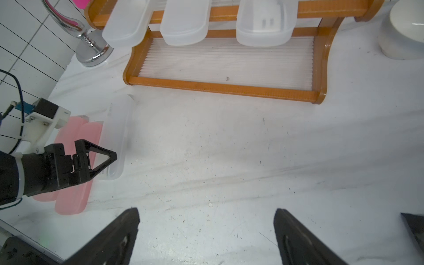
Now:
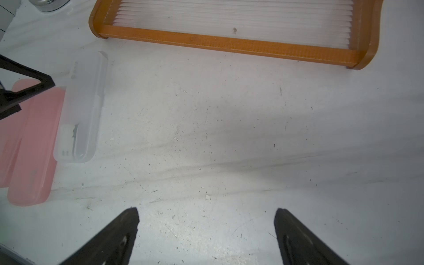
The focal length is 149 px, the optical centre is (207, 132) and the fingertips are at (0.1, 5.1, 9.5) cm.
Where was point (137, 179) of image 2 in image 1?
[155, 191]
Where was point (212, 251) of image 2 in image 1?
[215, 249]
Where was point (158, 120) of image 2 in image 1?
[171, 145]
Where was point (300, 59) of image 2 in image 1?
[276, 98]
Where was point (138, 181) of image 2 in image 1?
[156, 193]
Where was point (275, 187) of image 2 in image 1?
[262, 195]
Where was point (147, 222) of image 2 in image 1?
[163, 226]
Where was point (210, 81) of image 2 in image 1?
[211, 115]
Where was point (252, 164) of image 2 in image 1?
[244, 177]
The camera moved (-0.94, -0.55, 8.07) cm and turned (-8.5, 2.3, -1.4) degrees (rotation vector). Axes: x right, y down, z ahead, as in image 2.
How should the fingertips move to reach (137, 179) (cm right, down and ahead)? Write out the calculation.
In image 1: (155, 191)
Lens distortion: small, but non-square pixels can throw off triangulation
Depth by eye ~ 25.3 cm
Right of the camera ~ -11.8 cm
Down from the camera ~ 7.5 cm
Offset = (right, down, depth) - fingertips = (-11.8, 7.5, 25.3) - (0.1, 5.1, 9.5) = (-11.9, 2.4, 15.8) cm
Between the fingers? no
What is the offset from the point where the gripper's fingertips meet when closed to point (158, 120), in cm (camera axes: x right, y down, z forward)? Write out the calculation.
In image 1: (171, 145)
Lens distortion: small
Corrected for the turn = (171, 145) rotated by (8.5, -2.3, 1.4) degrees = (165, 122)
Disparity in x = 165 - 158 = 7 px, too small to triangulate
Depth by eye ~ 27.0 cm
Right of the camera = (x - centre x) * depth / focal length = (158 - 207) * 27.0 / 149 = -8.9 cm
Down from the camera = (y - centre y) * depth / focal length = (120 - 132) * 27.0 / 149 = -2.2 cm
Offset = (right, down, depth) - fingertips = (-8.9, -2.2, 27.0) - (0.1, 5.1, 9.5) = (-9.0, -7.3, 17.5) cm
Between the fingers? no
